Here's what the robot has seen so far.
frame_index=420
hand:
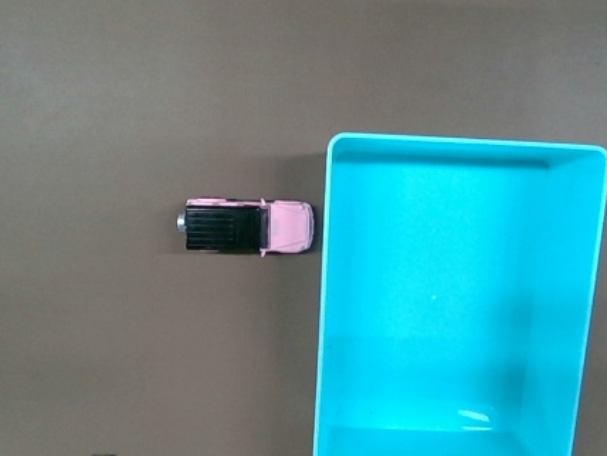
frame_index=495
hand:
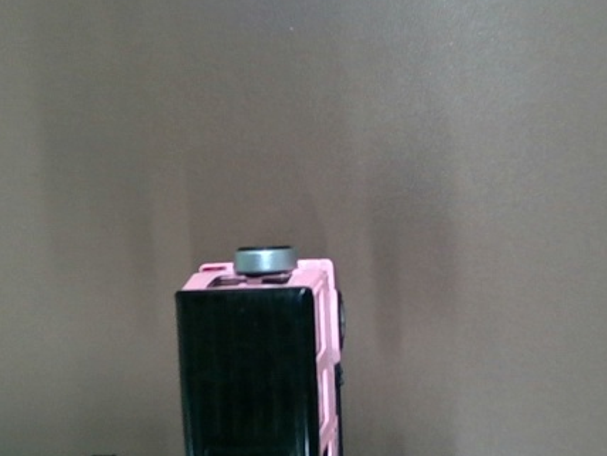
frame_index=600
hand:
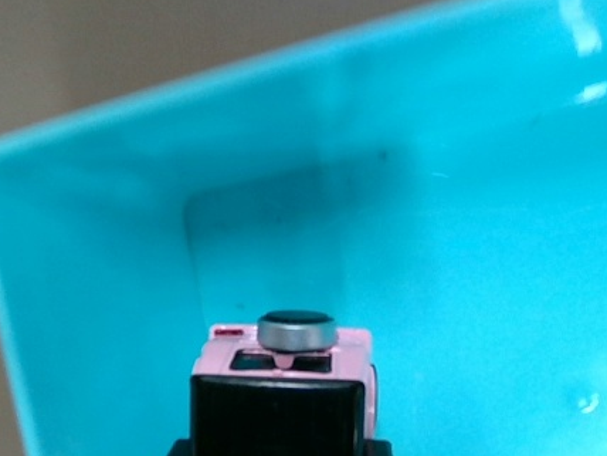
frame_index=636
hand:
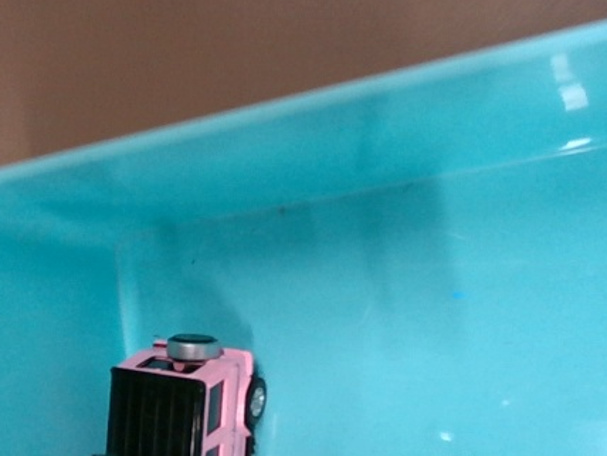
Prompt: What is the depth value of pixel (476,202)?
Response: 8.7 inches

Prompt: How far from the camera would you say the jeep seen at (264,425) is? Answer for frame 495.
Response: 5.4 inches

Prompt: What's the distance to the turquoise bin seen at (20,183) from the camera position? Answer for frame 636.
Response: 7.7 inches

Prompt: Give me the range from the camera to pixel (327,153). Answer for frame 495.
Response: 7.4 inches

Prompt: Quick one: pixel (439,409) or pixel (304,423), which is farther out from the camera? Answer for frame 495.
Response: pixel (439,409)

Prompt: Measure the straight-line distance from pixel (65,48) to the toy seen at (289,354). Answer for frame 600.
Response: 7.7 inches

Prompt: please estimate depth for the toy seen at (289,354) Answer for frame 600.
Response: 5.8 inches

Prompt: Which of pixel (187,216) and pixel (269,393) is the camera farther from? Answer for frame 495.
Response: pixel (187,216)

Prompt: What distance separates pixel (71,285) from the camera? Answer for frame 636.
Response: 9.4 inches

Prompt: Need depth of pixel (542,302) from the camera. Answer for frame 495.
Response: 7.0 inches

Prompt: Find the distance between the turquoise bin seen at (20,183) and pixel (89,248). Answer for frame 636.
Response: 2.6 inches

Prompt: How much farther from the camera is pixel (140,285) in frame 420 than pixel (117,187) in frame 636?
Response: 13.8 inches

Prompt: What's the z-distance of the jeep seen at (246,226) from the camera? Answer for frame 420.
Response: 20.2 inches

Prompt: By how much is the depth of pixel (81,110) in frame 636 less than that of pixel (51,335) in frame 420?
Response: 11.5 inches

